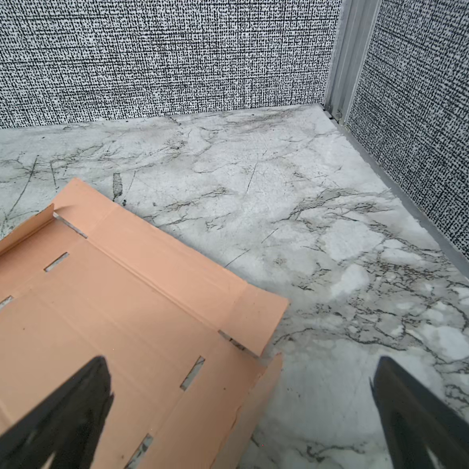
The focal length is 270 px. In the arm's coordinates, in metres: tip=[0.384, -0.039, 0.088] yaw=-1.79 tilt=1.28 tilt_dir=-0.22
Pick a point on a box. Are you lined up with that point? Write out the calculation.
Box: pixel (88, 285)
Where the gripper would land if it went straight down: (239, 417)
Gap right in the image: about -0.116 m
Gap up in the image: about 0.086 m
Image right, in the arm's axes = (cos(yaw), sin(yaw)) = (cos(-1.79), sin(-1.79)) = (-0.217, -0.976)
Image up, in the arm's axes = (-sin(yaw), cos(yaw)) = (0.976, -0.217)
Move = gap right * image right + gap up * image up = -0.116 * (-0.217, -0.976) + 0.086 * (0.976, -0.217) = (0.109, 0.095) m
Goal = tip + move = (0.384, -0.039) + (0.109, 0.095) = (0.493, 0.056) m
Length of the move = sqrt(0.109^2 + 0.095^2) = 0.145 m
Lined up (within 0.02 m)? 0.145 >= 0.02, so no
